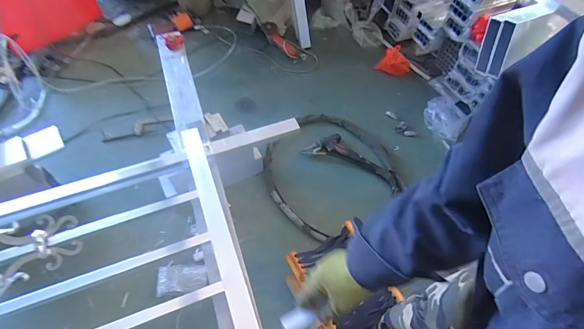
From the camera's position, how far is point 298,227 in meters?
1.34

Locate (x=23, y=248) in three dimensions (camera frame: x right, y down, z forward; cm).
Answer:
(-64.3, 20.1, 79.7)

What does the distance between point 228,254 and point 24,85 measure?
1518mm

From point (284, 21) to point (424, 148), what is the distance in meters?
1.11

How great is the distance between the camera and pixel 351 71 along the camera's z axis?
1.86 m

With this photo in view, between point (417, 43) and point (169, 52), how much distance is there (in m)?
1.25

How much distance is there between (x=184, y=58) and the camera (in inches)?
50.60

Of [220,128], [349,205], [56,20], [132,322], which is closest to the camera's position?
[132,322]

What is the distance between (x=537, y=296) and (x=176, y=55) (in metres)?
1.32

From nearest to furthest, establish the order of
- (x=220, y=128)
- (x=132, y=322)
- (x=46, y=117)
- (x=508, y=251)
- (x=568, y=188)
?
(x=568, y=188) → (x=508, y=251) → (x=132, y=322) → (x=220, y=128) → (x=46, y=117)

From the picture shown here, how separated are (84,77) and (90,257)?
3.355 feet

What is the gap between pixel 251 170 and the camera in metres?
1.44

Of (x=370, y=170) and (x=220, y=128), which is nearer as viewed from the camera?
(x=220, y=128)

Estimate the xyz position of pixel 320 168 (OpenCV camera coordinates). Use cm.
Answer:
(13.0, 1.9, 149.3)

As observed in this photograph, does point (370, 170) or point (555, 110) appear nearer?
point (555, 110)

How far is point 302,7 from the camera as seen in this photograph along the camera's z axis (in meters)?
2.00

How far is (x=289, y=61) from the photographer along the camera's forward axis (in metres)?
1.85

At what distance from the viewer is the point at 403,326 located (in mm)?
753

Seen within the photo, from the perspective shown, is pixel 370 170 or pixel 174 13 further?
pixel 174 13

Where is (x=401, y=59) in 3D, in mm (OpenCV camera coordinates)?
(593, -570, 1801)

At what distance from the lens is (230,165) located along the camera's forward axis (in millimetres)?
1370

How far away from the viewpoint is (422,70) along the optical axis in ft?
5.86

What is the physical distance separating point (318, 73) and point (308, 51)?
0.566 feet
